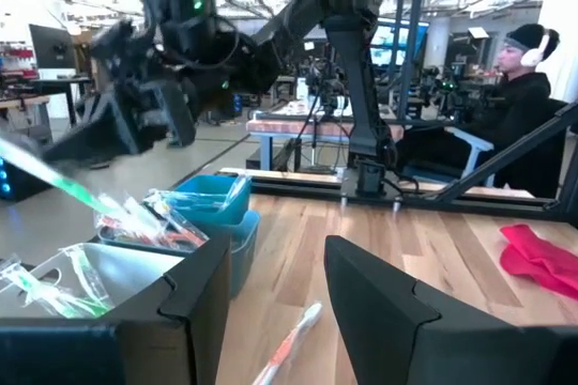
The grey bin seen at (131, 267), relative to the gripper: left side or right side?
left
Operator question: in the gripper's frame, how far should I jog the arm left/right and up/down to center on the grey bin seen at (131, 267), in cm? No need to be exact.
left 15 and down 17
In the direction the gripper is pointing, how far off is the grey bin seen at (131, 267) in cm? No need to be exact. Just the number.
27
